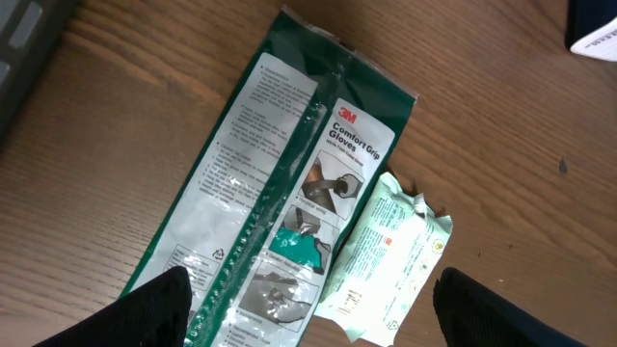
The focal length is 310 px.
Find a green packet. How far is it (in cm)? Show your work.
Position in the image: (271, 200)
Edge pixels: (198, 156), (344, 237)
Apparent span = sqrt((344 - 198)**2 + (237 - 156)**2) = 167 px
Physical span ~ 13.1 cm
Depth = focal length * physical span / apparent span = 310 * 13.1 / 167 = 24.3 cm
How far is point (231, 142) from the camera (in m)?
0.24
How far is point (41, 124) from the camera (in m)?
0.21
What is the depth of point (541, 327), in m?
0.06
